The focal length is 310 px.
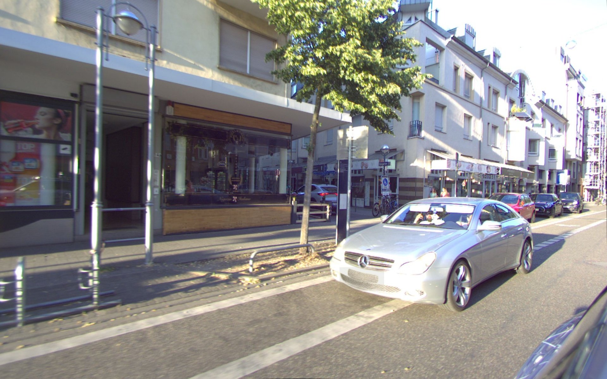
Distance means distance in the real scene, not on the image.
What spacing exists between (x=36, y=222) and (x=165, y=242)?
273cm

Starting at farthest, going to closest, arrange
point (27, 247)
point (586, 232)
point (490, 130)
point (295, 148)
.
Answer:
1. point (295, 148)
2. point (490, 130)
3. point (586, 232)
4. point (27, 247)

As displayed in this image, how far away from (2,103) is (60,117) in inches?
38.9

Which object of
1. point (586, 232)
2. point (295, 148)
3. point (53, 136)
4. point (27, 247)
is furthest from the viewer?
point (295, 148)

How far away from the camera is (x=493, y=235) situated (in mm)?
4782

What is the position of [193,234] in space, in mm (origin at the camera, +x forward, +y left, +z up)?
(8886, 3016, -1317)

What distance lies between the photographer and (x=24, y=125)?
22.6ft

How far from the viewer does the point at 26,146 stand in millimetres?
6973

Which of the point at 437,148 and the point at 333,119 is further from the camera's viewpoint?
the point at 437,148

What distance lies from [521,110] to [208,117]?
27.6 meters

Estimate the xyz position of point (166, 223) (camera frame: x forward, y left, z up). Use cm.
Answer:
(877, 372, -100)

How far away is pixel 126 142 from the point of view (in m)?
10.9

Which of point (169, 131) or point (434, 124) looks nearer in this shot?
point (169, 131)

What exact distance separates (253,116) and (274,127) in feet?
3.01

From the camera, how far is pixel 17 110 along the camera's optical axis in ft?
22.3

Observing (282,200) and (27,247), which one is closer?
(27,247)

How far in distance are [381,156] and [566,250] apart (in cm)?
1122

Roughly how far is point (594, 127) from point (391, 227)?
63411 mm

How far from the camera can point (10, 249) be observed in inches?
257

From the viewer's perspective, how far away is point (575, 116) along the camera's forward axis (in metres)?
40.9

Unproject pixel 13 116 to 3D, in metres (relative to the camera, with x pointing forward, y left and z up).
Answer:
(6.75, 6.16, 1.45)

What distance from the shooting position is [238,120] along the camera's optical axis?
10.2 metres

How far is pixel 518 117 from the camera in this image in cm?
2672
